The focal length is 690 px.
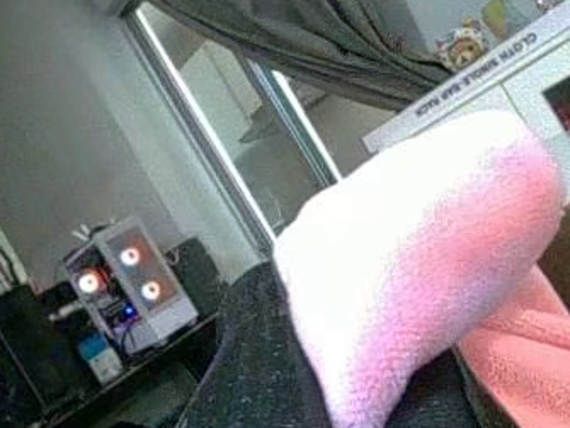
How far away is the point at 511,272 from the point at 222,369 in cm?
3.2

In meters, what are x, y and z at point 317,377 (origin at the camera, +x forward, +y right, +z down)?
(0.065, 0.003, 0.016)

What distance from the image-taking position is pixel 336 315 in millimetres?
68

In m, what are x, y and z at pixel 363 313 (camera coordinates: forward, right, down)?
(0.067, 0.008, 0.010)

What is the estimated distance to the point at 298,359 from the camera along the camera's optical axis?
0.219 ft

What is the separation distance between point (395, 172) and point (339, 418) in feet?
0.091

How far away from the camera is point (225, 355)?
2.73 inches

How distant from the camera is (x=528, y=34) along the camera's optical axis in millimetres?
1414

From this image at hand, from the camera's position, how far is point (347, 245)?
0.072m

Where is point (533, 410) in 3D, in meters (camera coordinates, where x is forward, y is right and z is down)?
(0.093, 0.034, 0.027)

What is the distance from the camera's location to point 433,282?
2.68 inches

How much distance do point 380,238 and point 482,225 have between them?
0.034ft

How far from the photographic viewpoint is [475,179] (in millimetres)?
72

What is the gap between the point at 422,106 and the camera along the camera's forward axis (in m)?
1.608

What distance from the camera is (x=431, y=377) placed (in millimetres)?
68
